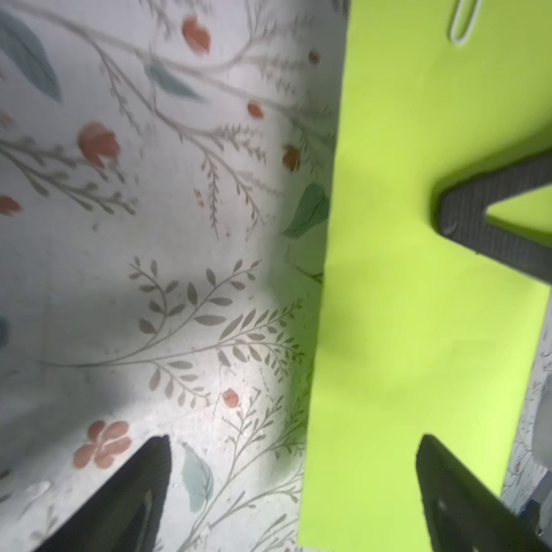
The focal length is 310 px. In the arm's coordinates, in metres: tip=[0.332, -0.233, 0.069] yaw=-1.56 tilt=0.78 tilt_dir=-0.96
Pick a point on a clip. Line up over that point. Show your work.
Clip: pixel (464, 21)
Going straight down, the gripper lands at: (220, 396)
Error right in the image ≈ 0.054 m
Error up in the image ≈ 0.127 m
Image right, in the arm's axes = (cos(yaw), sin(yaw)) = (cos(-1.56), sin(-1.56)) = (0.011, -1.000)
Image up, in the arm's axes = (-sin(yaw), cos(yaw)) = (1.000, 0.011)
Move = error right * image right + error up * image up = 0.054 * (0.011, -1.000) + 0.127 * (1.000, 0.011) = (0.128, -0.053) m
Target = tip + move = (0.332, -0.233) + (0.128, -0.053) = (0.460, -0.286) m
Length of the move = sqrt(0.128^2 + (-0.053)^2) = 0.139 m
Already lined up (within 0.02 m)? 0.139 >= 0.02, so no
